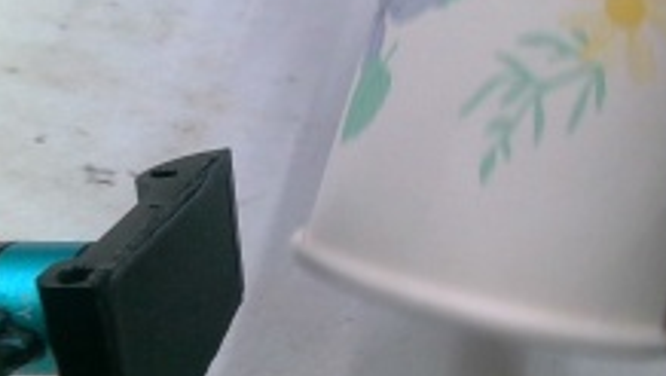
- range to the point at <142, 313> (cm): 8.0
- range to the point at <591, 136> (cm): 8.6
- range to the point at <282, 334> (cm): 16.5
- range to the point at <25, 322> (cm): 8.2
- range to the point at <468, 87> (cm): 9.0
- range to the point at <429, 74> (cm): 9.3
